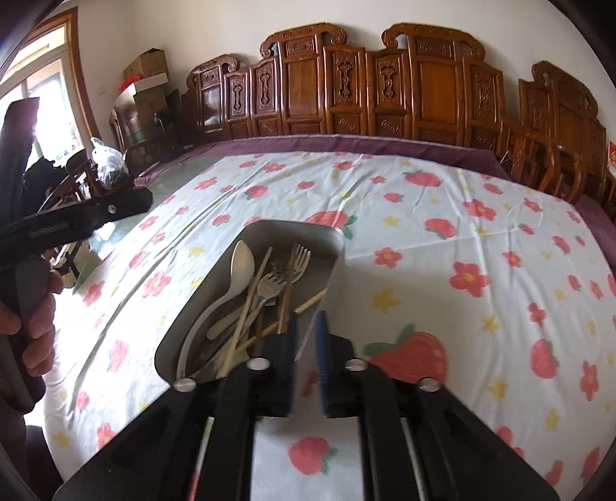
Input: distance camera the point at (180, 235)
Write numbers in words.
Output: Three hundred ninety-four millimetres.
Input: depth check: the point at (459, 315) beyond the point at (174, 210)?
Output: No.
Input: What's the depth of the point at (352, 97) in this frame? Write numbers in words.
Output: Nine hundred seventy-four millimetres.
Input: If I drew a straight line from the point at (375, 166) to the point at (352, 97), how long would it be? Write numbers in words.
Output: Seven hundred eighty-seven millimetres.
Input: So how far away from us is the point at (375, 166) in this picture? Write numbers in words.
Output: Four hundred eighty-three millimetres.
Input: Depth of the point at (354, 434) from the viewer? Write numbers in words.
Output: One hundred fifty millimetres.
Input: Where along the depth axis is the point at (273, 296), counting from the camera? Write numbers in words.
Output: Two hundred thirty-six millimetres.
